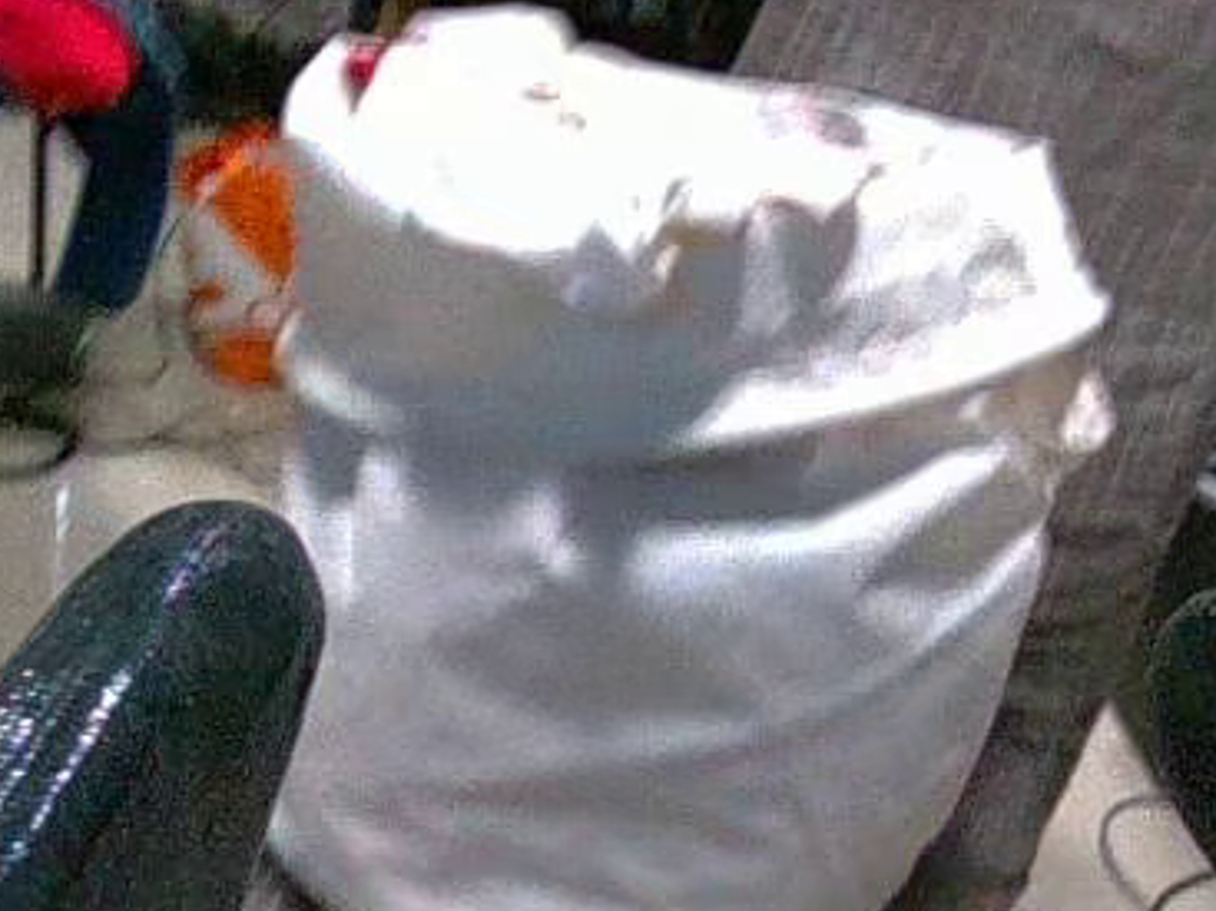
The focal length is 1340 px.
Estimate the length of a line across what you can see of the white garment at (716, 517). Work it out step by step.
Actual size: about 30.2 cm
Edges: (287, 508), (1042, 525)
Size in the image = sqrt((1042 - 287)^2 + (525 - 508)^2) = 755 px
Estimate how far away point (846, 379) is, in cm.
45.2
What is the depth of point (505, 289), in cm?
46.0
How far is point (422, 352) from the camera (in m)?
0.490
